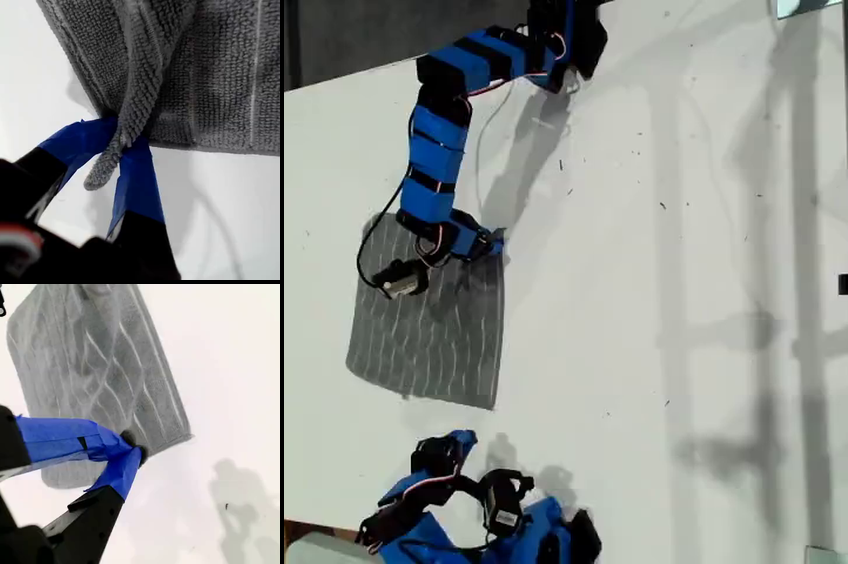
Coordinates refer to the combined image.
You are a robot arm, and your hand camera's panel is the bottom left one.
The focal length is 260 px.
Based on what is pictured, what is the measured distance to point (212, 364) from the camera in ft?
0.649

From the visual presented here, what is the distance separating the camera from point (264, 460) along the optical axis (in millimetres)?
179

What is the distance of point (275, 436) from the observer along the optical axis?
0.176m

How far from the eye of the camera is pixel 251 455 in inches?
7.17

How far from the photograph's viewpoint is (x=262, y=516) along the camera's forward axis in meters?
0.180

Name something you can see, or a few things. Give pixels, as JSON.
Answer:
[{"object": "towel", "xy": [93, 371]}]

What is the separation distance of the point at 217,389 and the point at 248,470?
2.51 inches

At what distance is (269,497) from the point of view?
0.583 feet

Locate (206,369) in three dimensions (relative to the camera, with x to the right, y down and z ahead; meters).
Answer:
(0.051, -0.042, 0.200)

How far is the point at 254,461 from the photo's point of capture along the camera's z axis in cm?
18.2

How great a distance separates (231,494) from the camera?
7.45 inches

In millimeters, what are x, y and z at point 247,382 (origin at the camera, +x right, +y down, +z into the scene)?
(78, -30, 188)
